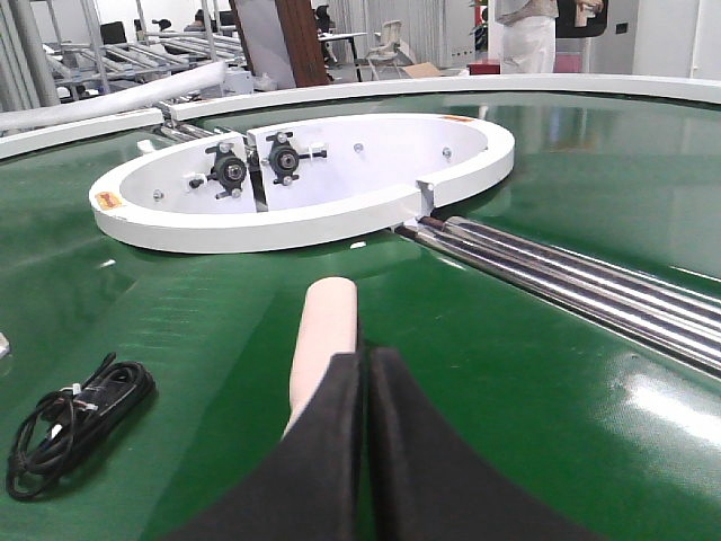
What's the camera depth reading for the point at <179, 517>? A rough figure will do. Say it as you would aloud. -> One foot
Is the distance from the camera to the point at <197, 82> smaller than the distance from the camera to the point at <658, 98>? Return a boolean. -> False
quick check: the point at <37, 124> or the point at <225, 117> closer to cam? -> The point at <225, 117>
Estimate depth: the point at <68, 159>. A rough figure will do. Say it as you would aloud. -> Four feet
